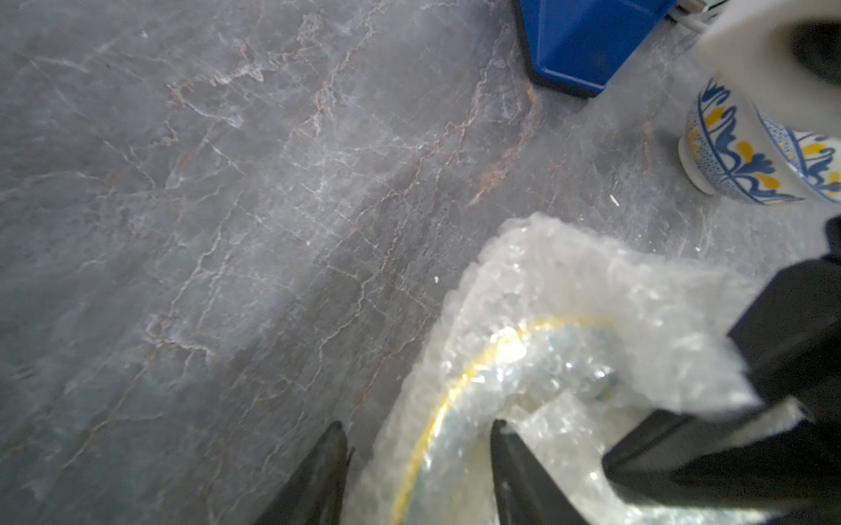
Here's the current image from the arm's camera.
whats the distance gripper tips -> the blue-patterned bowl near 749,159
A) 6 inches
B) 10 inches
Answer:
B
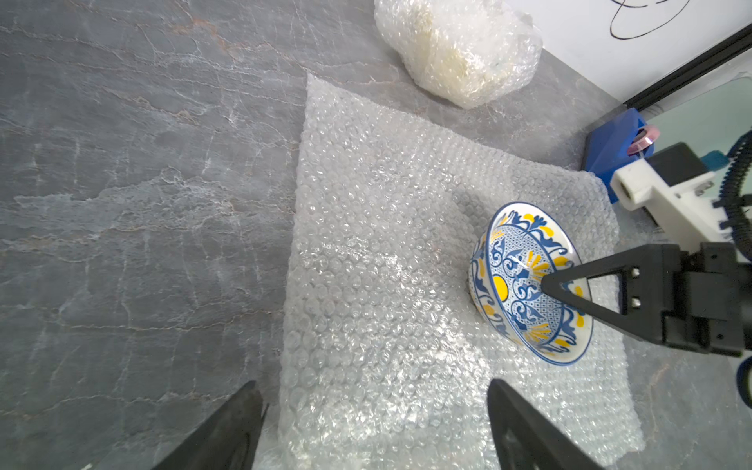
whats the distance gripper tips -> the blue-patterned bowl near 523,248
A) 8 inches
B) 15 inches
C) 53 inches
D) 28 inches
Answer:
A
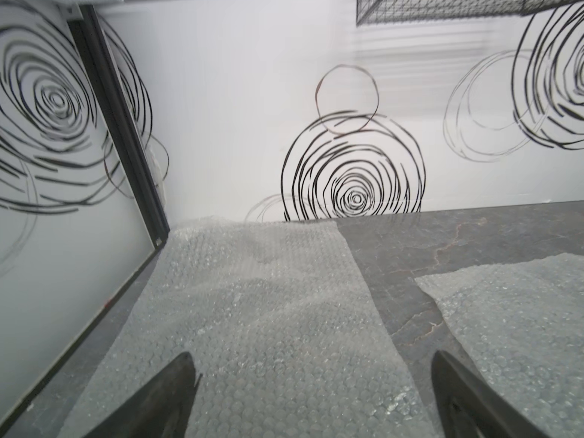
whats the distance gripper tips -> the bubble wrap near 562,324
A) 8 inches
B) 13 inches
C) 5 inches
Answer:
B
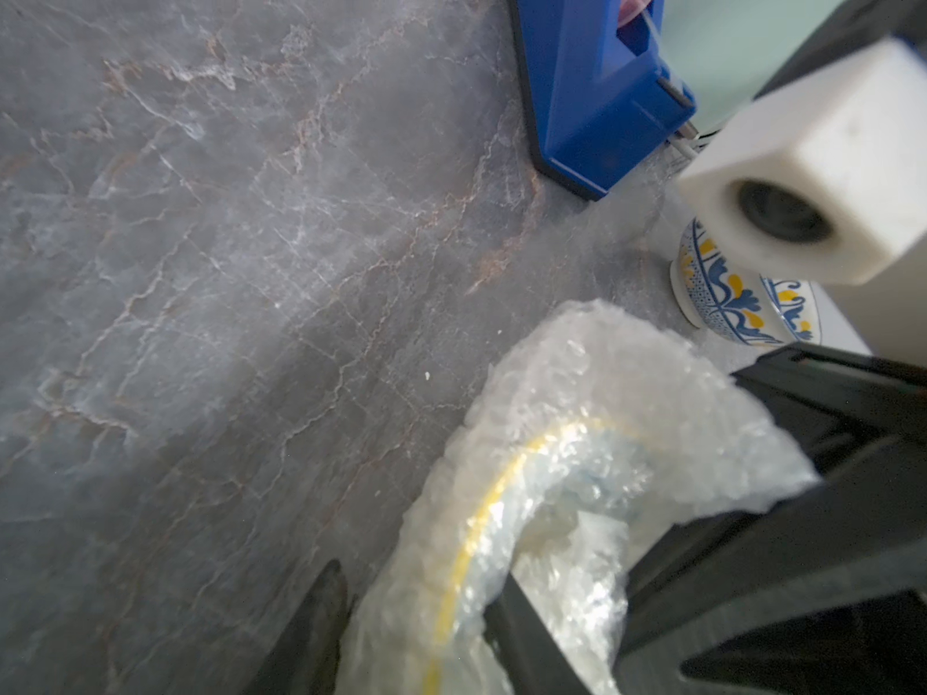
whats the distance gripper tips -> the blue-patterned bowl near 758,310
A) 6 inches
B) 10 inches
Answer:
B
